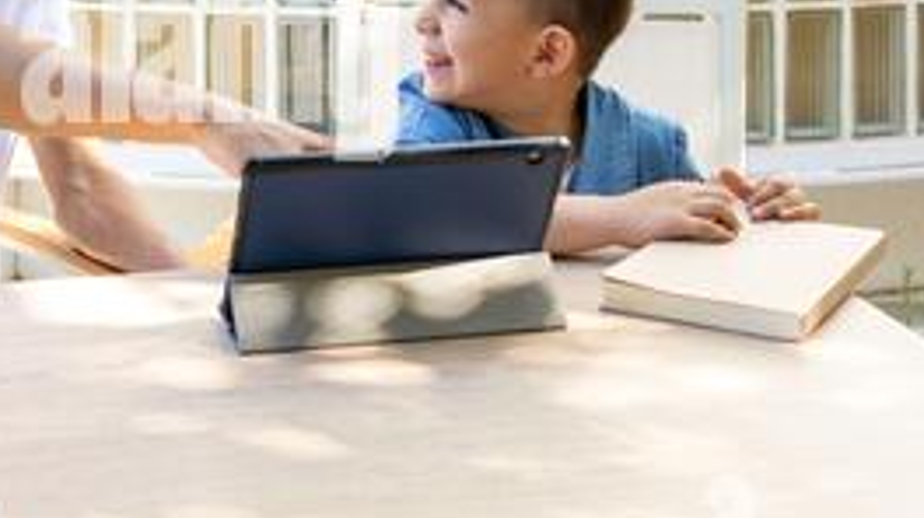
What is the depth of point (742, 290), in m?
2.486
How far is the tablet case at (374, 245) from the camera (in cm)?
235.0
